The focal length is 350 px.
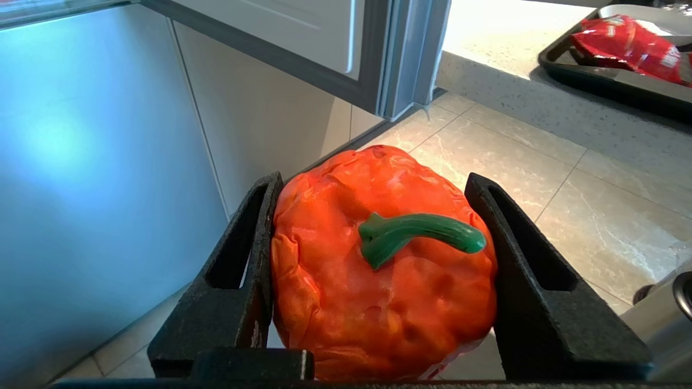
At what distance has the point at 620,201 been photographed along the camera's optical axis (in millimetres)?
1402

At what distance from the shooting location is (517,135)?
1.702 m

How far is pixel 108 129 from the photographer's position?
0.680 m

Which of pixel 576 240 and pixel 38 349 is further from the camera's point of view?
pixel 576 240

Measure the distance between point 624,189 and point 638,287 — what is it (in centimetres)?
48.7

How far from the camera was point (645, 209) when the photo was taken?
1.380m

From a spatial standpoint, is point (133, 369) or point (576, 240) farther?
point (576, 240)

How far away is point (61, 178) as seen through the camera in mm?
661

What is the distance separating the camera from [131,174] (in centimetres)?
76.0

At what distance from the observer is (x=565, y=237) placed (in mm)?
1265

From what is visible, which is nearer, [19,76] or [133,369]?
[19,76]

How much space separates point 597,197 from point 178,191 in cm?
154.5

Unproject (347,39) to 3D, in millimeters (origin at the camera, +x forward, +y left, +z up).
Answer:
(309, -3, 138)

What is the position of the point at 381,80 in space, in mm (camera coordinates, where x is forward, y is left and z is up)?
(314, -33, 103)

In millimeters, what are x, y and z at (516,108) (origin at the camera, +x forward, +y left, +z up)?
(338, -166, 84)

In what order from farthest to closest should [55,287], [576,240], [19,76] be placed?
[576,240]
[55,287]
[19,76]

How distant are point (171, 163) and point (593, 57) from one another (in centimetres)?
81.4

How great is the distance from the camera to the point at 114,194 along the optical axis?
75.5 cm

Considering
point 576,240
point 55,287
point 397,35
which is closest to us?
point 397,35

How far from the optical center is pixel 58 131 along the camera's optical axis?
619 mm

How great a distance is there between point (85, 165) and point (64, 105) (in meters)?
0.124

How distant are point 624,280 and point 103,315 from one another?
5.205 ft

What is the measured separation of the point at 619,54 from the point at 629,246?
1.291 metres
